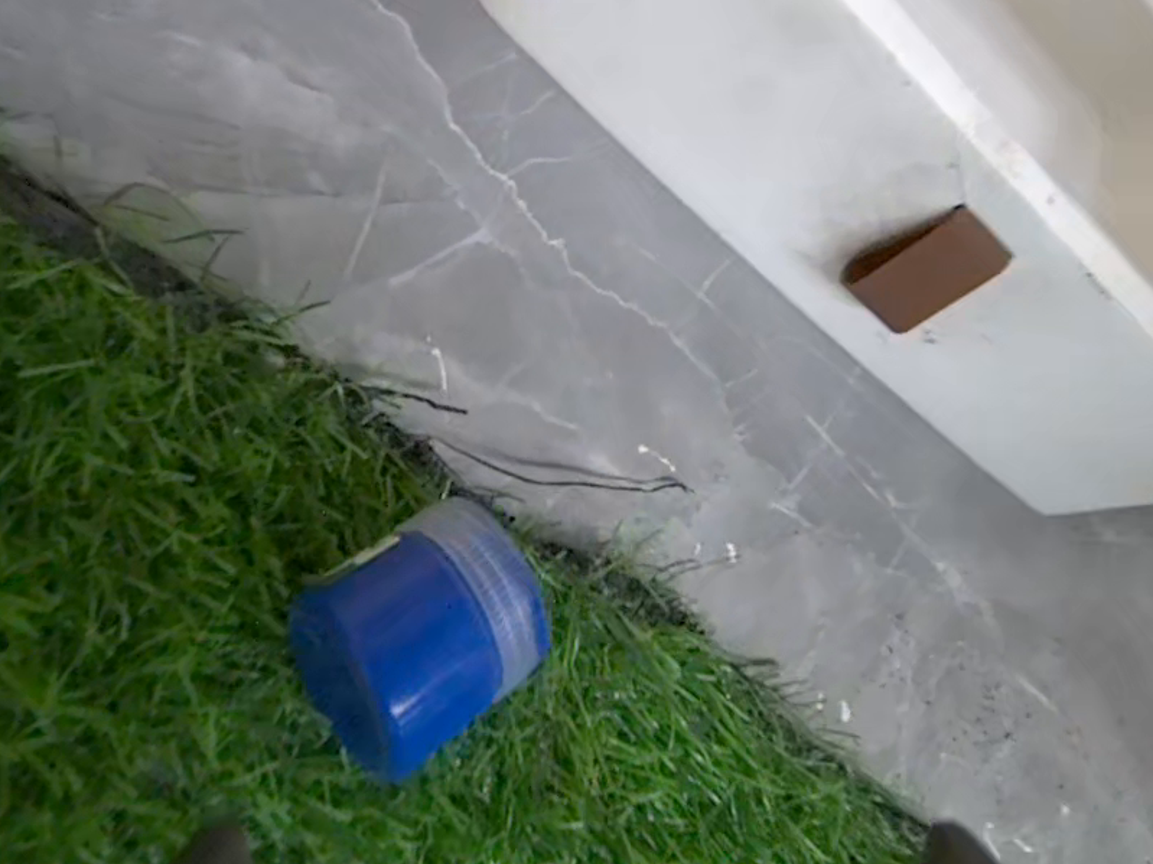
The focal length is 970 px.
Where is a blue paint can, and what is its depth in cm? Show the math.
Position in the image: (422, 628)
Opposite edges: (366, 552), (477, 715)
Size in pixels = sqrt((477 - 366)^2 + (715 - 552)^2) = 197 px
Actual size ≈ 3.1 cm
Distance = focal length * actual size / size in pixels = 970 * 3.1 / 197 = 15.3 cm
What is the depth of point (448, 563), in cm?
16.1
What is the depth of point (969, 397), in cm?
28.8
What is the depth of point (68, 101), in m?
0.18
